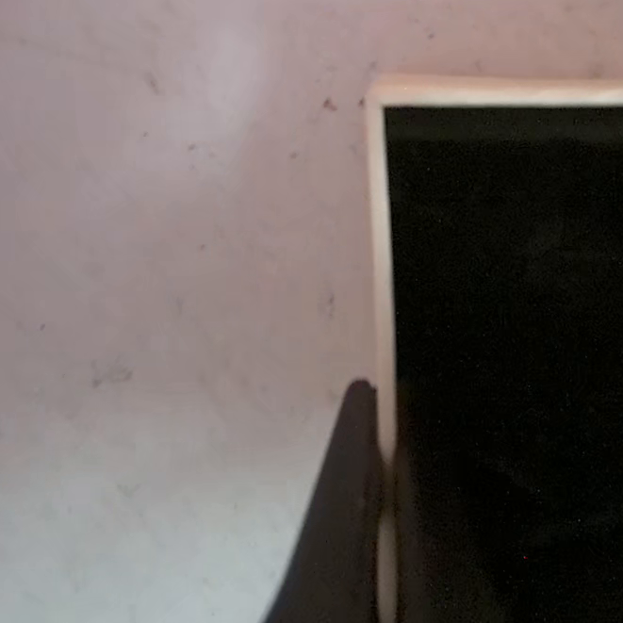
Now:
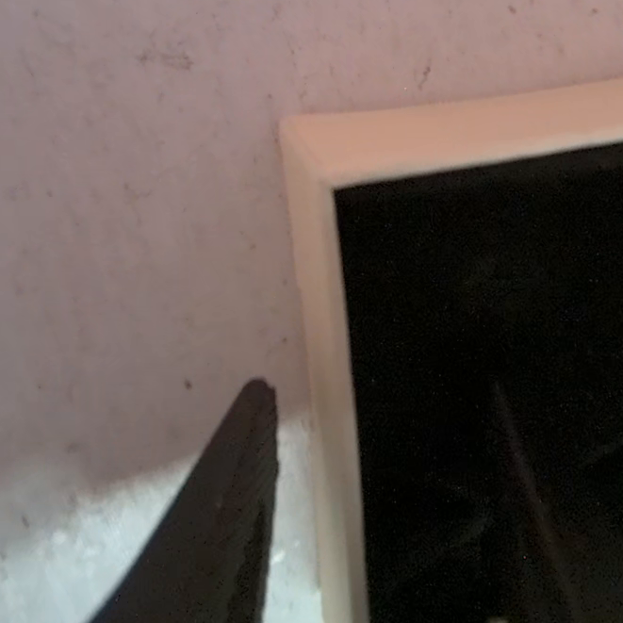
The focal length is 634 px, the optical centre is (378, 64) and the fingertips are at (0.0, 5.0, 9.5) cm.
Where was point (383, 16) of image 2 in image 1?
[271, 269]
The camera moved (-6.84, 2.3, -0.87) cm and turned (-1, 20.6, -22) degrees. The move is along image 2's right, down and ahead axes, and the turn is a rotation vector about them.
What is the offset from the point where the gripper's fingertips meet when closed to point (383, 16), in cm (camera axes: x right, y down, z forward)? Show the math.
In image 1: (271, 269)
Lens distortion: small
With the camera's turn undone = (271, 269) rotated by (1, -20.6, 22) degrees = (-67, 178)
Parallax in x = -67 - 383 = -450 px
Pixels from centre = -67 - 378 = -445 px
Depth = (focal length * move right - pixels from centre * move ahead) / parallax = (634 * (-6.84) - (-445) * (-0.87)) / (-450) = (-4336.56 - 387.15) / (-450) = -4723.71 / (-450) = 10.5 cm
Right of the camera = (x - centre x) * depth / focal length = (383 - 378) * 10.5 / 634 = 0.1 cm
Down from the camera = (y - centre y) * depth / focal length = (16 - 64) * 10.5 / 634 = -0.8 cm
From the fingertips = (right, down, depth) - fingertips = (0.1, -0.8, 10.5) - (0.0, 5.0, 9.5) = (0.1, -5.8, 1.0) cm
Between the fingers? no
